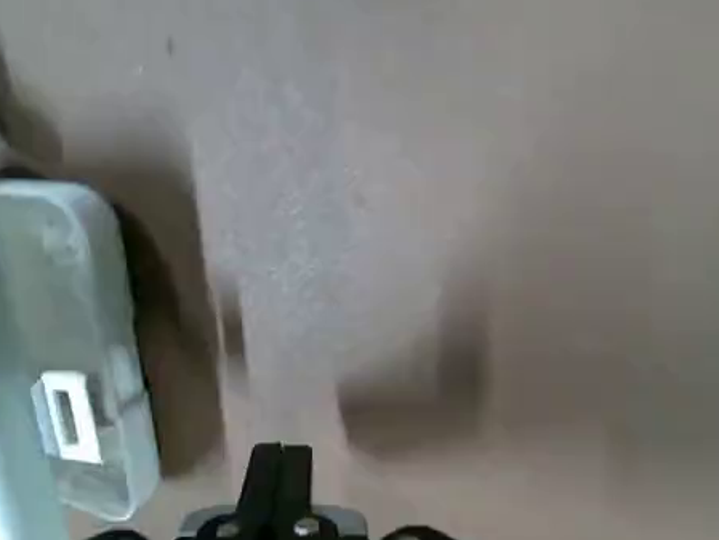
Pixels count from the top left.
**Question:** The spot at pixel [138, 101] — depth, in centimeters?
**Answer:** It's roughly 16.0 cm from the lens.

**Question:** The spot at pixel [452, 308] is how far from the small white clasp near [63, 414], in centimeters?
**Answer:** Best guess: 11.8 cm.

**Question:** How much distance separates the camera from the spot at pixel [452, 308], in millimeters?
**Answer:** That's 143 mm.

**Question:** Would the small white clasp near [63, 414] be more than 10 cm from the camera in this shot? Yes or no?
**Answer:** Yes

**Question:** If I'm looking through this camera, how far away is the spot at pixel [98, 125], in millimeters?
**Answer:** 168 mm.

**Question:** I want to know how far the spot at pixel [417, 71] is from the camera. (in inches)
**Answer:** The camera is 5.0 in from the spot at pixel [417, 71].

